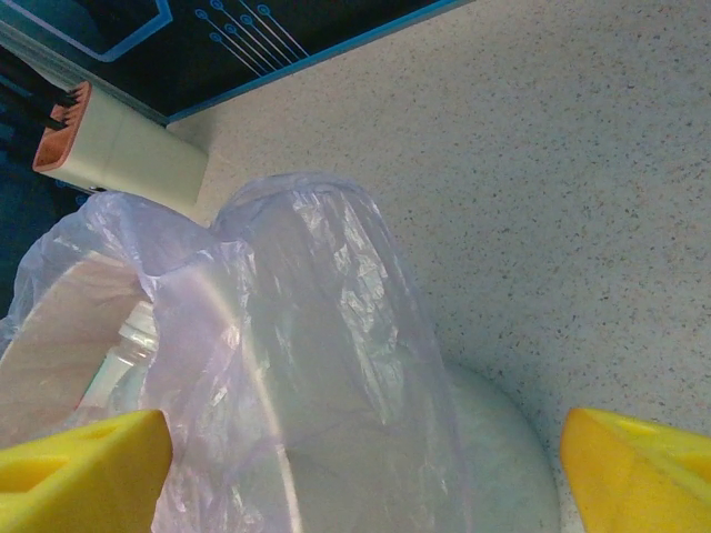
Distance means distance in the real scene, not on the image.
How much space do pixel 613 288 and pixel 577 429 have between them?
29.3 cm

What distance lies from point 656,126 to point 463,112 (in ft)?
0.586

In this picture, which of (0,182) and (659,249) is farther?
(0,182)

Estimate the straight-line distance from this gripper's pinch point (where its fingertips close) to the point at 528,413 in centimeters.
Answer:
29.9

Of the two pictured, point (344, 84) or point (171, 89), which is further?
point (171, 89)

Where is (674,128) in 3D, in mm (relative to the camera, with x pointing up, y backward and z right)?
(113, -340, 251)

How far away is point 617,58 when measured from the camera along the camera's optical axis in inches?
15.00

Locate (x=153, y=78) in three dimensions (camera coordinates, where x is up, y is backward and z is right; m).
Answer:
(0.353, -0.789, -0.372)

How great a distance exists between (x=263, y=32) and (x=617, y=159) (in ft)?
1.717

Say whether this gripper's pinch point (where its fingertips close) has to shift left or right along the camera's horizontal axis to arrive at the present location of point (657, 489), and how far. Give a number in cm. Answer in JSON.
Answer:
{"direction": "right", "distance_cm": 4.4}

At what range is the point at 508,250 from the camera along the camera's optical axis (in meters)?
0.393

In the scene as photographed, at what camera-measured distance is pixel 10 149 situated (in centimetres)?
72.9

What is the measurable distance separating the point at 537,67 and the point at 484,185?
12.9cm

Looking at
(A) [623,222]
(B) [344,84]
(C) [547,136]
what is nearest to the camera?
(A) [623,222]

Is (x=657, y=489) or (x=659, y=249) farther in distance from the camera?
(x=659, y=249)

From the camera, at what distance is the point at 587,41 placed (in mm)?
402

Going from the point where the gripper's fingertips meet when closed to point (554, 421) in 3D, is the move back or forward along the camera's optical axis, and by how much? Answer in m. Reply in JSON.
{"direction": "forward", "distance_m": 0.242}

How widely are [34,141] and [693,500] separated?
3.170 ft

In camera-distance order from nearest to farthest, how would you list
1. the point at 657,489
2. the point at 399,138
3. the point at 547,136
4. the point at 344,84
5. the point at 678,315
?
the point at 657,489 < the point at 678,315 < the point at 547,136 < the point at 399,138 < the point at 344,84

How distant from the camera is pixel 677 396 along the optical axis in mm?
295

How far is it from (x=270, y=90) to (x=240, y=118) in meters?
0.072

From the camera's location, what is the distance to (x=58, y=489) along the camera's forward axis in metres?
0.061

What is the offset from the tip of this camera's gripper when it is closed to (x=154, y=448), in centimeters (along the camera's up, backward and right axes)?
(-0.1, 0.6, -4.2)

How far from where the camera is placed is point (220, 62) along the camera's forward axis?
0.719 meters

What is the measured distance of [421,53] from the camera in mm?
520

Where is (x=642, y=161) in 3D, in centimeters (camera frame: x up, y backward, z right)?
(8.8, -34.7, 23.0)

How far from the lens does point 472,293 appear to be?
0.402 meters
